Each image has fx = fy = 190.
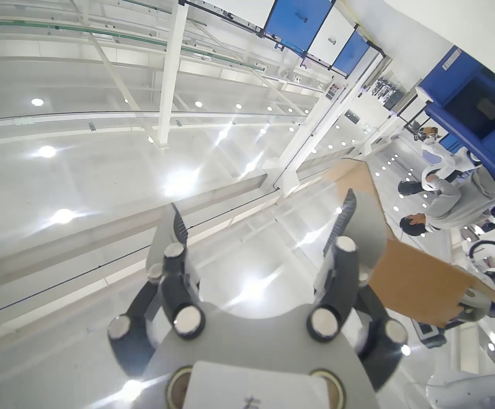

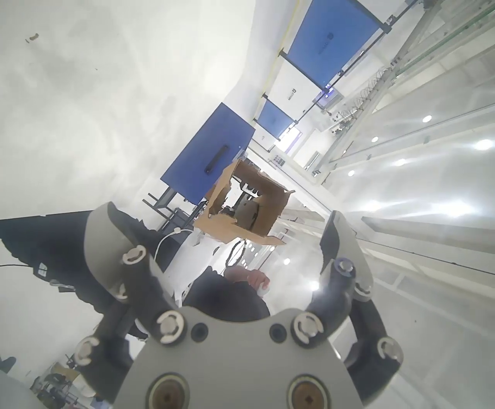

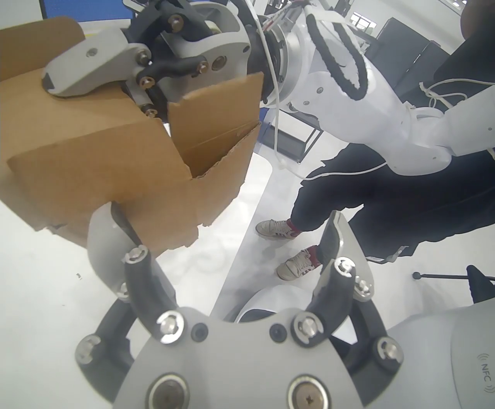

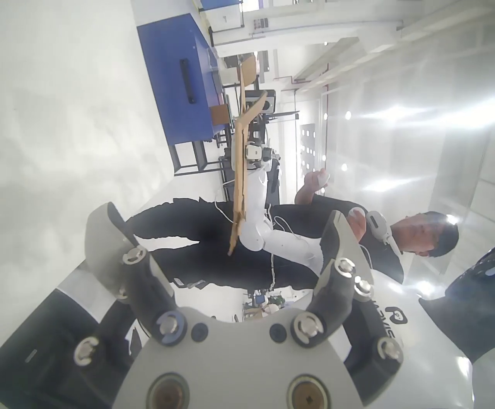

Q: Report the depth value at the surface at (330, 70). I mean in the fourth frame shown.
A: 5.41 m
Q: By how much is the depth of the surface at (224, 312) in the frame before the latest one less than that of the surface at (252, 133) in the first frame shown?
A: 4.43 m
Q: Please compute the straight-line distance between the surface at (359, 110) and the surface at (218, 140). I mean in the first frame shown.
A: 4.63 m
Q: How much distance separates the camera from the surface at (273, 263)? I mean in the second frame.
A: 7.25 m
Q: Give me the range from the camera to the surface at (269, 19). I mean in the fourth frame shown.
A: 4.50 m
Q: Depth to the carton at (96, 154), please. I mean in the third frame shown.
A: 0.09 m
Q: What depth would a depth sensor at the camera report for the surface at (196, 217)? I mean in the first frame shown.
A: 4.04 m
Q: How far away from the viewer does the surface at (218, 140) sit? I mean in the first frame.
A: 4.86 m
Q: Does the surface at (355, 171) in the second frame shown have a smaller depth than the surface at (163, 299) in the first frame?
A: no
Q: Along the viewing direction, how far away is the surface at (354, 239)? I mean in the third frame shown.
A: 0.10 m
